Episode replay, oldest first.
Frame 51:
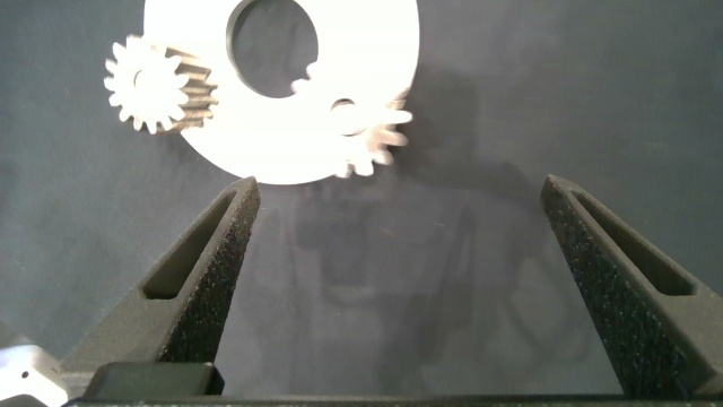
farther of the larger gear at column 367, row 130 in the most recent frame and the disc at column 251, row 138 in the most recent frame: The disc.
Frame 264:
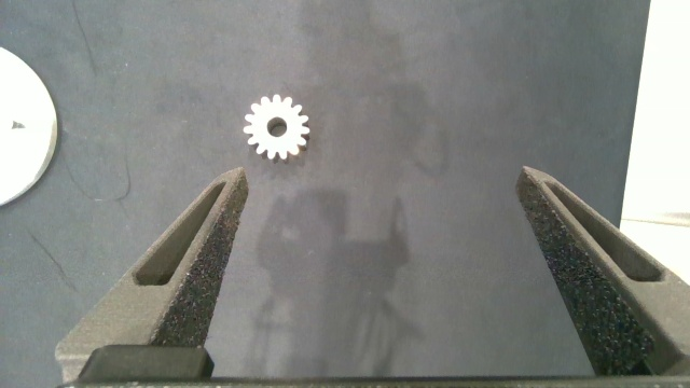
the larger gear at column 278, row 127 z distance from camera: 29 centimeters.
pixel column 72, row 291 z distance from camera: 29 centimeters.
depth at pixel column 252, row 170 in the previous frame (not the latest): 20 centimeters.
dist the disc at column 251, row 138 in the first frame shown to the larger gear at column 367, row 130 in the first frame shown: 7 centimeters.
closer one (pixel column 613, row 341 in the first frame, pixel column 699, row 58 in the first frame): Pixel column 613, row 341 in the first frame.
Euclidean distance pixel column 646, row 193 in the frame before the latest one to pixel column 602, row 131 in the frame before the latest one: 4 centimeters.
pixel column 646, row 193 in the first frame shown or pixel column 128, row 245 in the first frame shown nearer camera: Pixel column 646, row 193 in the first frame shown.
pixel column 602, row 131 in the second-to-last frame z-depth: 17 centimeters.
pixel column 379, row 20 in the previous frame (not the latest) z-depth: 17 centimeters.
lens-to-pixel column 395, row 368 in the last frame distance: 32 centimeters.
